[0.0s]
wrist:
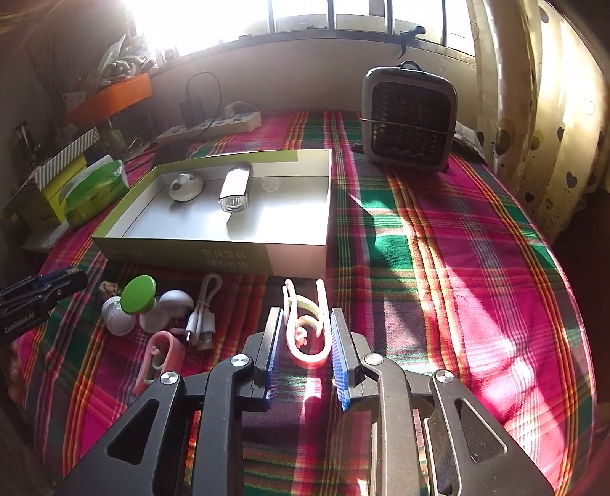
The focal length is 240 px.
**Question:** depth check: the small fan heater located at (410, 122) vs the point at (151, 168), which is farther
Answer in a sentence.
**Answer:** That's the point at (151, 168).

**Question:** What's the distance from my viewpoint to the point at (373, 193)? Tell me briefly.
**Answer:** 23.9 cm, roughly.

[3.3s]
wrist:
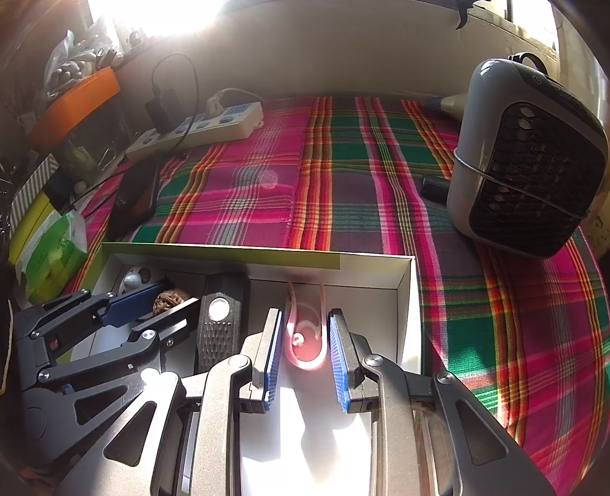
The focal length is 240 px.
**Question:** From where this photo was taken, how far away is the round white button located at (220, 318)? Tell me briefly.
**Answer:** Close to 11.5 cm.

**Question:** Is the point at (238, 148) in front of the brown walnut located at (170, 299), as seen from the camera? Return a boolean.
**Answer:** False

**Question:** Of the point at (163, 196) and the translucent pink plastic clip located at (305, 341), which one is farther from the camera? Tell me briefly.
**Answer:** The point at (163, 196).

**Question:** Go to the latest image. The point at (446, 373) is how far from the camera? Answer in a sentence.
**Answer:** It's roughly 6.5 cm from the lens.

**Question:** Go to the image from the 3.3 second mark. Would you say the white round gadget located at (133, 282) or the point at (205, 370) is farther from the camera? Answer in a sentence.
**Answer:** That's the white round gadget located at (133, 282).

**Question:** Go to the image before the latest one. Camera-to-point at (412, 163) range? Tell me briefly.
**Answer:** About 25.2 cm.

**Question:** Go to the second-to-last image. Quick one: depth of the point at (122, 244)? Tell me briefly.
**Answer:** About 17.1 cm.

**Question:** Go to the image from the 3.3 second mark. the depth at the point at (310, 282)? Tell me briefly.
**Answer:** Estimated at 14.0 cm.

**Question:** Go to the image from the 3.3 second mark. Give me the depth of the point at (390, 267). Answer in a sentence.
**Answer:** That's 11.6 cm.

